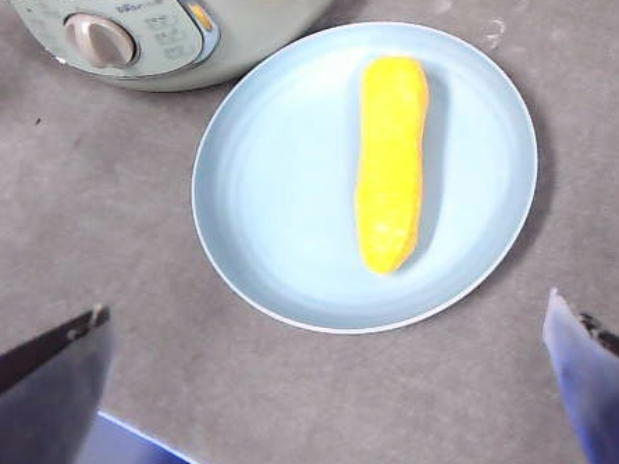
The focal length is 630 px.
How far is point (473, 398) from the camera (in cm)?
31.5
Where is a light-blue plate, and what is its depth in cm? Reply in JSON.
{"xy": [274, 175], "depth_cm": 39.1}
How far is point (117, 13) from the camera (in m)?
0.341
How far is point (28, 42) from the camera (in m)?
0.500
